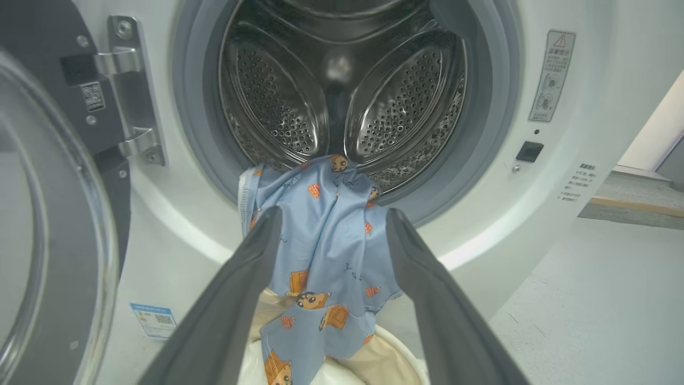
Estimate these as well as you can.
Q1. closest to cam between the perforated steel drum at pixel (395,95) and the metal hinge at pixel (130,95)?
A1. The nearer one is the metal hinge.

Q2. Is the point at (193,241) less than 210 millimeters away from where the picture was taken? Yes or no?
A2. no

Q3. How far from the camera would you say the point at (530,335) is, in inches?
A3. Its depth is about 25.3 inches.

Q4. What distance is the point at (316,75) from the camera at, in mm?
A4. Roughly 567 millimeters from the viewpoint.

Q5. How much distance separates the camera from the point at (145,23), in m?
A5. Roughly 0.211 meters.

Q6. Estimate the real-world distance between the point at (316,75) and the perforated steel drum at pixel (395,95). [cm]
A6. It comes to 18.3 centimeters.

